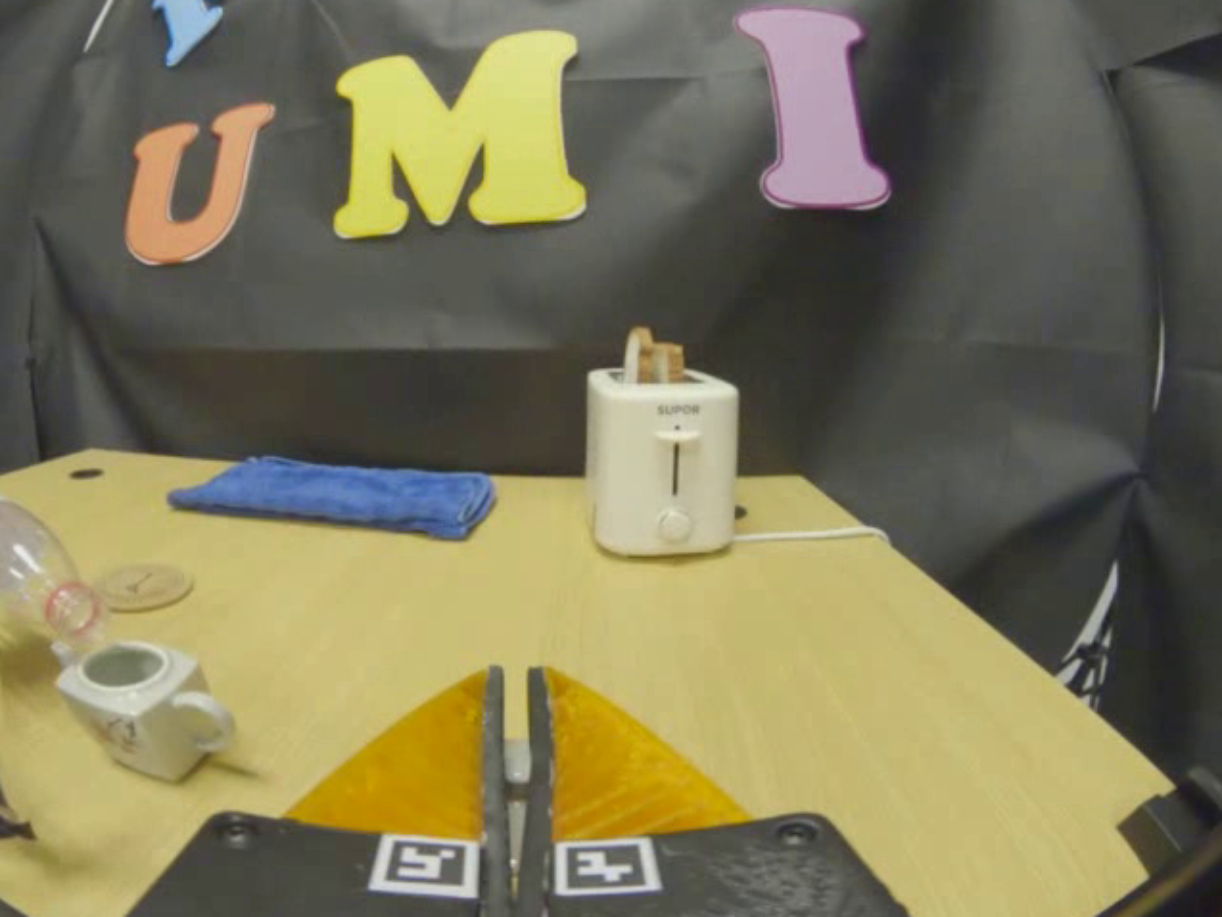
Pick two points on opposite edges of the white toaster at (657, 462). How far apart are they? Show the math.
Physical size: about 12.8 cm
Opposite edges: (588, 461), (735, 464)
Apparent size = sqrt((735 - 588)^2 + (464 - 461)^2) = 147 px
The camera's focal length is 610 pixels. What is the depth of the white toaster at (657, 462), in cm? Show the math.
Depth = focal length * physical size / apparent size = 610 * 12.8 / 147 = 53.1 cm
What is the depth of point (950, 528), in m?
0.608
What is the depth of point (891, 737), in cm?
22.4
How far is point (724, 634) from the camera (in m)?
0.368
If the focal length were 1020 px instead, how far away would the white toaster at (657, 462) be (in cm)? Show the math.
Depth = focal length * physical size / apparent size = 1020 * 12.8 / 147 = 88.8 cm
